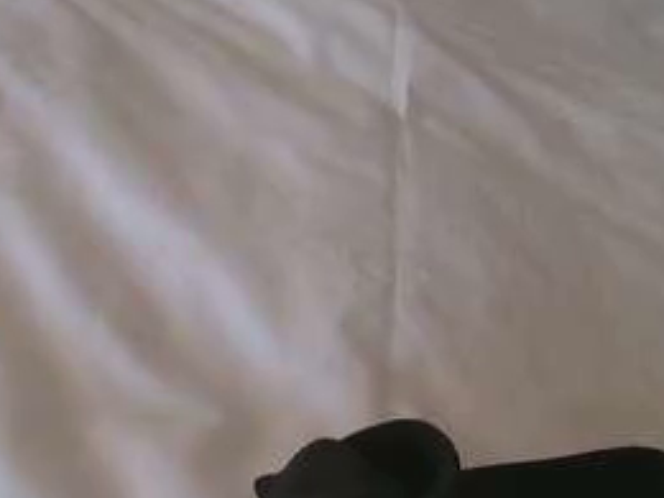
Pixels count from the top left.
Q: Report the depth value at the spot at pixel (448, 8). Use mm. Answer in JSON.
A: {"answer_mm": 754}
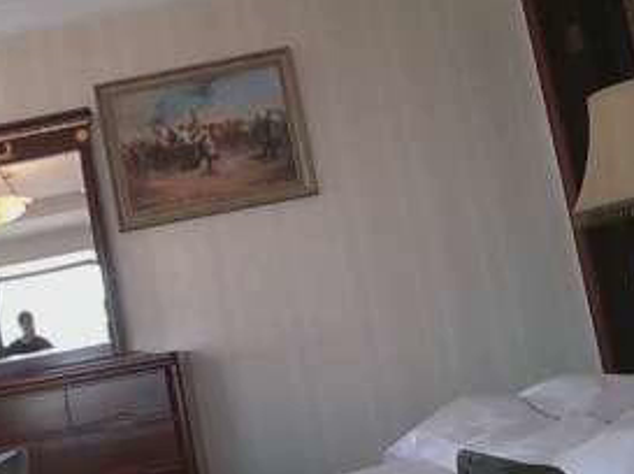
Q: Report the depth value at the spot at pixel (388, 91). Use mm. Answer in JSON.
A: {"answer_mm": 3669}
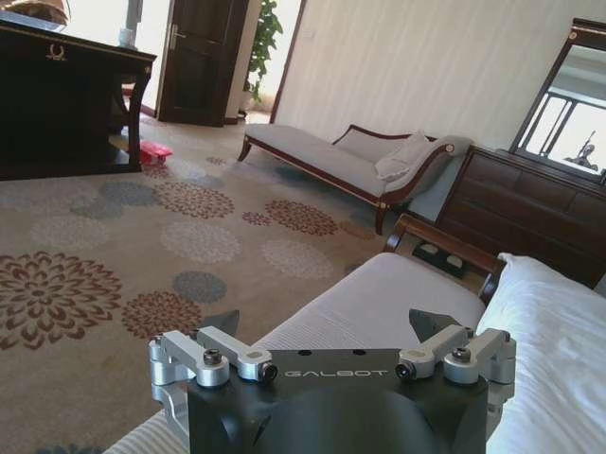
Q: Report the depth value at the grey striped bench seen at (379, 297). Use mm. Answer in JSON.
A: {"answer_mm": 1221}
